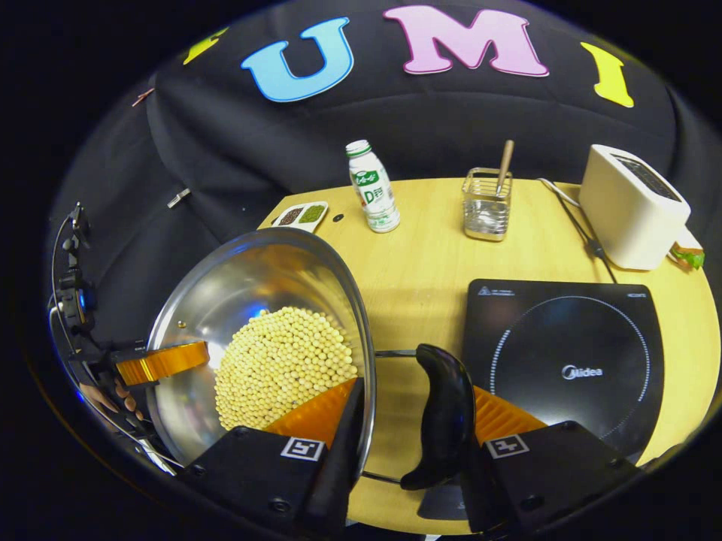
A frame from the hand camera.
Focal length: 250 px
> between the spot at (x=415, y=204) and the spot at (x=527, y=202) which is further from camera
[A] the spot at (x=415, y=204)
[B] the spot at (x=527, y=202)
A
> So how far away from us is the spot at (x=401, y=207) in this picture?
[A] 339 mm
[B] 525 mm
B
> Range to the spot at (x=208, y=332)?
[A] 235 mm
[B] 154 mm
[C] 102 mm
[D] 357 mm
A
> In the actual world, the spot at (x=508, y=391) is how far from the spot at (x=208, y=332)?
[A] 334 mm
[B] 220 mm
A
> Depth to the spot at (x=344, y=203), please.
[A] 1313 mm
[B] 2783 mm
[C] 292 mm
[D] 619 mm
D
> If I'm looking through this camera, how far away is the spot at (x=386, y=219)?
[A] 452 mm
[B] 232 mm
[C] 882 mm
A
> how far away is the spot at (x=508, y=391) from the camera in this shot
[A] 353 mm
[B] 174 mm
B
